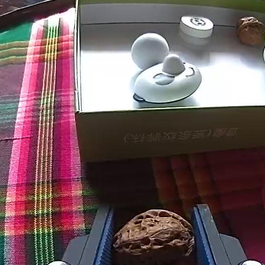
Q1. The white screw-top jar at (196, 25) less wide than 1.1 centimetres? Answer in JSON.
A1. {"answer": false}

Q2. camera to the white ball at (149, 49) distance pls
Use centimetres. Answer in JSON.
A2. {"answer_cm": 18.4}

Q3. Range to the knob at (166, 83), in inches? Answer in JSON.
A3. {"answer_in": 6.3}

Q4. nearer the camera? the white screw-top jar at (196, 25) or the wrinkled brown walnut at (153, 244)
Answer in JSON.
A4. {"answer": "wrinkled brown walnut"}

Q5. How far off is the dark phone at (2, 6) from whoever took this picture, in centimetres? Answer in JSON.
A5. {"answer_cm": 23.2}

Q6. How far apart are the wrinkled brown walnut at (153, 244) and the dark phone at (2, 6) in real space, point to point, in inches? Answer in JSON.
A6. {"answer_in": 10.2}

